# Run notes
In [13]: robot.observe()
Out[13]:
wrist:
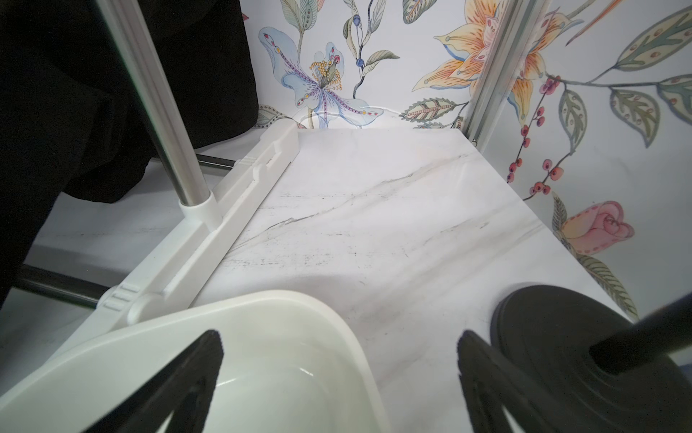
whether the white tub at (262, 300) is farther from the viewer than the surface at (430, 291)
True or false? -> False.
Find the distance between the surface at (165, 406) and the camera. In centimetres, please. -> 6.7 centimetres.
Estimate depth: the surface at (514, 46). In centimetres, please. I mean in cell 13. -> 37.2 centimetres.
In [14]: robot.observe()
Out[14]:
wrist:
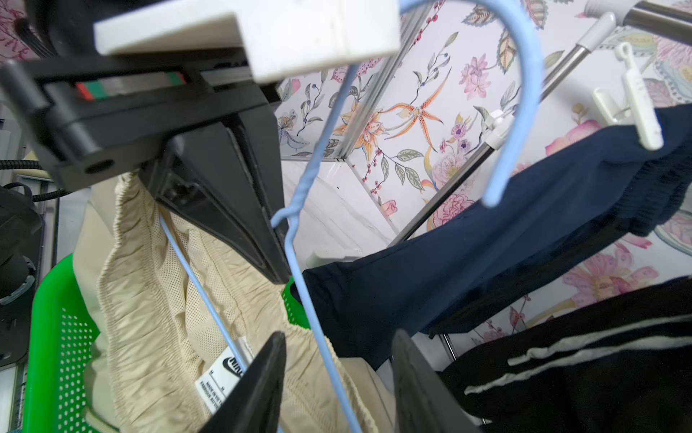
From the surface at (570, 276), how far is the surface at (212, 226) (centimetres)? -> 67.1 centimetres.
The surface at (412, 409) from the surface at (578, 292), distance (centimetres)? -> 63.4 centimetres.
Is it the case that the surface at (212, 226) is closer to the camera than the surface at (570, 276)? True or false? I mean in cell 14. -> True.
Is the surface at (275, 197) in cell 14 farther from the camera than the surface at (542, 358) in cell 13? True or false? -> False.
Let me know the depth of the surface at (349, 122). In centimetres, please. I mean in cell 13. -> 46.9 centimetres.
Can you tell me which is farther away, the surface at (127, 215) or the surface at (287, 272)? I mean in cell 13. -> The surface at (127, 215).
